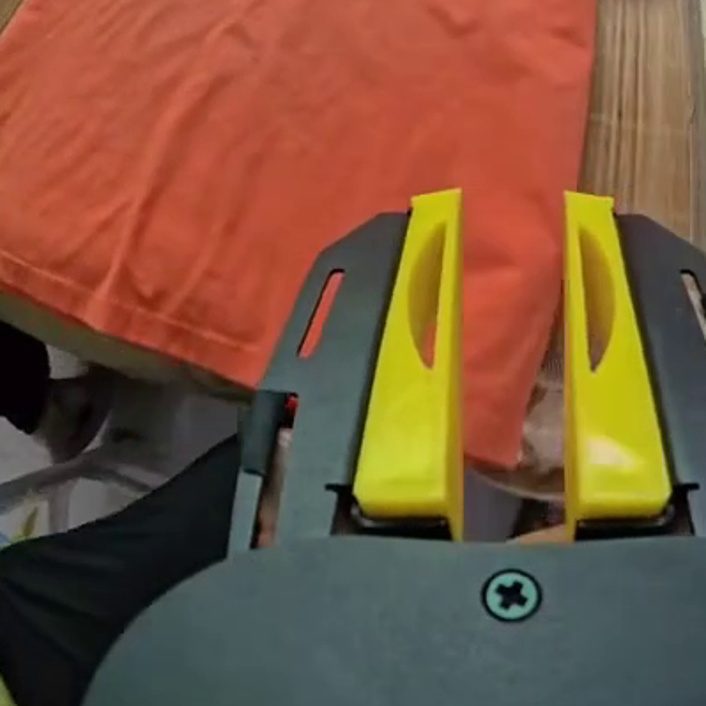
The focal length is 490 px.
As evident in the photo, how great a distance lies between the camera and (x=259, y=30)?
36.8cm

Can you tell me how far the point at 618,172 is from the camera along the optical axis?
298 mm

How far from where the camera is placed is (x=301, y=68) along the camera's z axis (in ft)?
1.170

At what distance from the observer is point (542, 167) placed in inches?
12.27

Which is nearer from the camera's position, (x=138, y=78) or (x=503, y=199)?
(x=503, y=199)

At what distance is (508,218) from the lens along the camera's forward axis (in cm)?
31.5

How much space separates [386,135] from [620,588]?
0.345 m

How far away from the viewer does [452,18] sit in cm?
33.7

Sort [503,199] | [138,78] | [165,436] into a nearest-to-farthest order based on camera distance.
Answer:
1. [503,199]
2. [138,78]
3. [165,436]

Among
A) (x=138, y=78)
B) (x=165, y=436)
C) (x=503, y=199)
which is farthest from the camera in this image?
(x=165, y=436)

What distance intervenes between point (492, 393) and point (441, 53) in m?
0.263

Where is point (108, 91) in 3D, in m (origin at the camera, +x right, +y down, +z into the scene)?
(-0.238, -0.211, 0.394)

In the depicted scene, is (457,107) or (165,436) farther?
(165,436)

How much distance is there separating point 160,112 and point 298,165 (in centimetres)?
14.1

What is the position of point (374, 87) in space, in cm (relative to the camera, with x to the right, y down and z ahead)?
(0.7, -19.9, 34.3)

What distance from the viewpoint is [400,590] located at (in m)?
0.056

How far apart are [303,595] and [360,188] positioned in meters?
0.314

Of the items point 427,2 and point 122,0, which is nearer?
point 427,2

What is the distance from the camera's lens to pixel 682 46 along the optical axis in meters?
0.287

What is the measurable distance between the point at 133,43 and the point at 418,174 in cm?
31.0

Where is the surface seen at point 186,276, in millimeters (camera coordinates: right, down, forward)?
(-122, -49, 356)

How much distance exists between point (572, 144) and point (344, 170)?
0.560ft

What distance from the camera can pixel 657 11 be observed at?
0.968 feet
